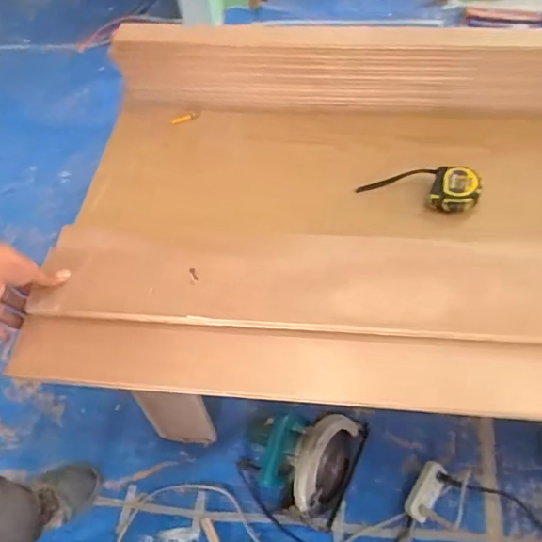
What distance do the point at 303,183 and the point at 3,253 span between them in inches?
18.06

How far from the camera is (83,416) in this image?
125.9 centimetres

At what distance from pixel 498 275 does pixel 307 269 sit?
0.245 metres

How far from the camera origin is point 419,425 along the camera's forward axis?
1183 mm

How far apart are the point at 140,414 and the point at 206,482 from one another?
0.726ft

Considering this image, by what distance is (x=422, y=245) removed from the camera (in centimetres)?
71.4

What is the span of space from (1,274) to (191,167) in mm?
398

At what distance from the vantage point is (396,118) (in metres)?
0.903

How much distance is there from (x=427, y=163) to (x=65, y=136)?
1570 mm

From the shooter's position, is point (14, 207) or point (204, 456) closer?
point (204, 456)

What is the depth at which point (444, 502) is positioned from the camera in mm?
1127

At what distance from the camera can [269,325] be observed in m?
0.657

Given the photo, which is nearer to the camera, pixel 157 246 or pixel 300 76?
pixel 157 246

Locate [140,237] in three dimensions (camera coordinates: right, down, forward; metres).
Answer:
(-0.189, -0.048, 0.760)

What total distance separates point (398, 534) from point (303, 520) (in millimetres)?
197

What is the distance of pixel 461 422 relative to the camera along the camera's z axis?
45.67 inches

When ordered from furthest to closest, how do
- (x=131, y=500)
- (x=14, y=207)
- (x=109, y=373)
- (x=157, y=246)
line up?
1. (x=14, y=207)
2. (x=131, y=500)
3. (x=157, y=246)
4. (x=109, y=373)

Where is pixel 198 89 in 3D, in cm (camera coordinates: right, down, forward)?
(-13.0, -32.4, 93.7)

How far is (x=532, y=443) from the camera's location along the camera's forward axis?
1160 mm

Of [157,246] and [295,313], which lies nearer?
[295,313]

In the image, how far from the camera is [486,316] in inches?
25.13

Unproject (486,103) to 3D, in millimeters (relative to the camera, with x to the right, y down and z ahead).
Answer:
(362, -281, 881)

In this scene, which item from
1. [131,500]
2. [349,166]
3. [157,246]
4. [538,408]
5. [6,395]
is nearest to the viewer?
[538,408]
